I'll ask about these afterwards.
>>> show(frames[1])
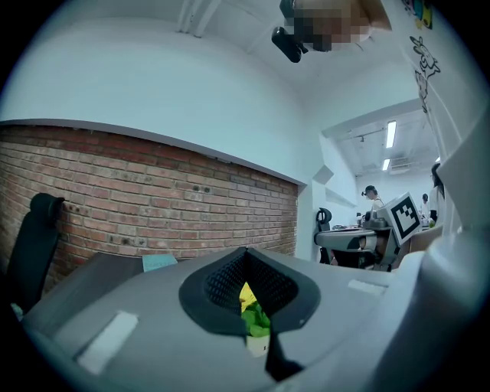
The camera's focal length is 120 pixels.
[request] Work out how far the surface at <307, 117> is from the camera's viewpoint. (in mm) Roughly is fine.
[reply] 1349
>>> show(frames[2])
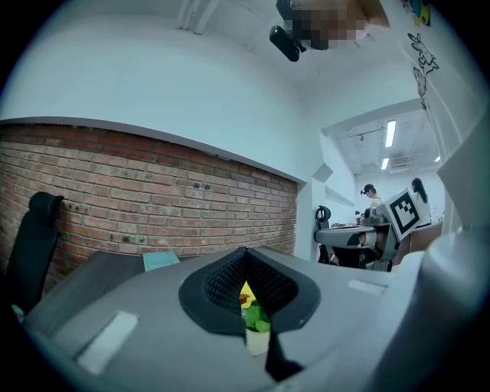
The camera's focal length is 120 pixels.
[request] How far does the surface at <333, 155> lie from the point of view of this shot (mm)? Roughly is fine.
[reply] 2043
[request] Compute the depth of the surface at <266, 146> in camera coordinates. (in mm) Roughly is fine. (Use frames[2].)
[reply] 875
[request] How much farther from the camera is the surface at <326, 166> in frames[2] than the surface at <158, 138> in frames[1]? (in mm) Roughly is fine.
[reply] 626
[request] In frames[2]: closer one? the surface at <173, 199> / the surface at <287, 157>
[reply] surface at <173, 199>
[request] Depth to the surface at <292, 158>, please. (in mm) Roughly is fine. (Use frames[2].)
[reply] 1065
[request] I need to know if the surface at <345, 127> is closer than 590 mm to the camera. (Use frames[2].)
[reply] No.
